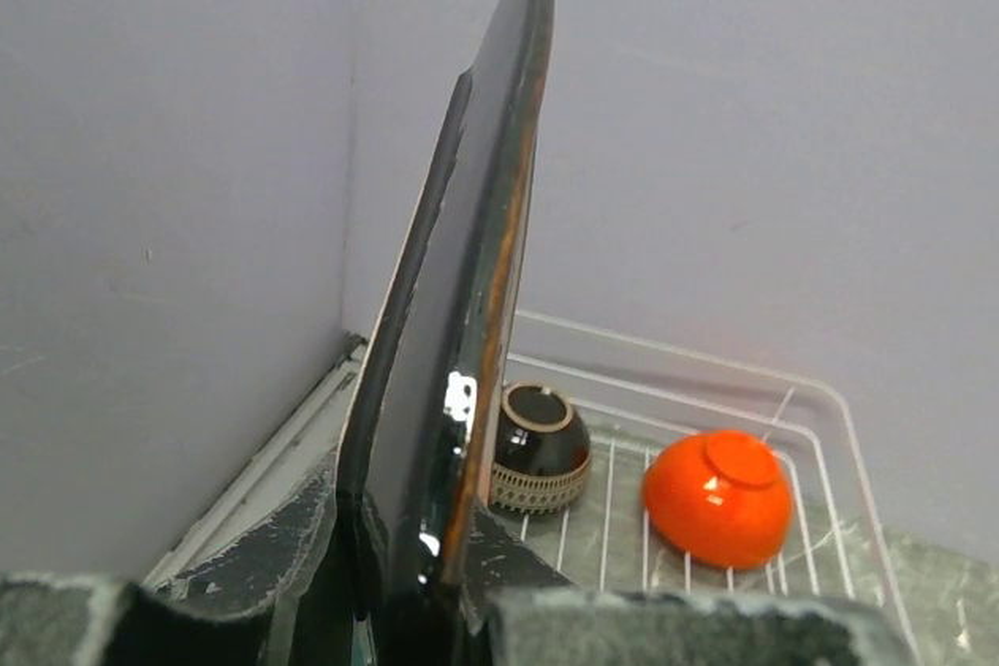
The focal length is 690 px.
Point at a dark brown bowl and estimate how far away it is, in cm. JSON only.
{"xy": [539, 448], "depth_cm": 48.9}
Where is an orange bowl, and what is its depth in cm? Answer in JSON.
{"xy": [717, 499], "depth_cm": 47.8}
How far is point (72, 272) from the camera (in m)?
0.347
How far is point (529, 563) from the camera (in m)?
0.085
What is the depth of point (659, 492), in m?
0.507
